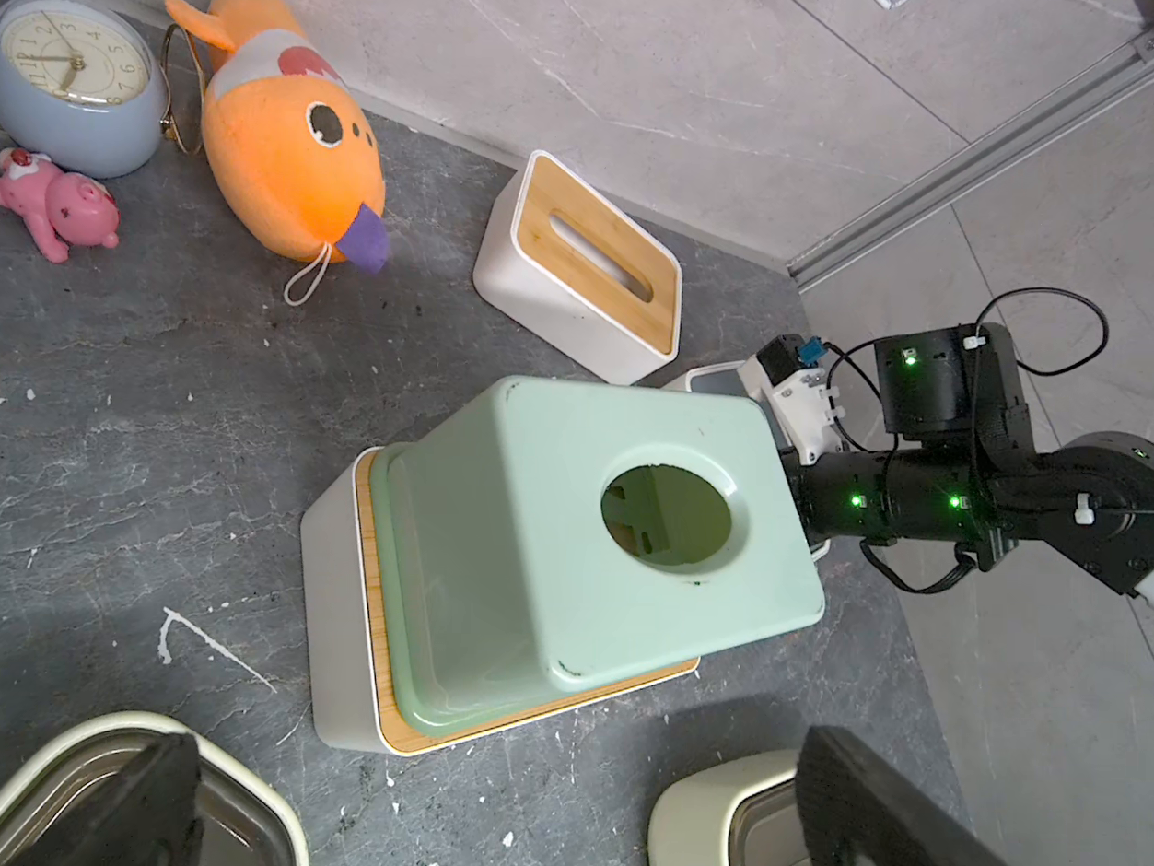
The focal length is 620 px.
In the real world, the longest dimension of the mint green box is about 7.7 in.
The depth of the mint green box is 9.0 in.
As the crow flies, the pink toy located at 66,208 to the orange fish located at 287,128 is 4.8 in.
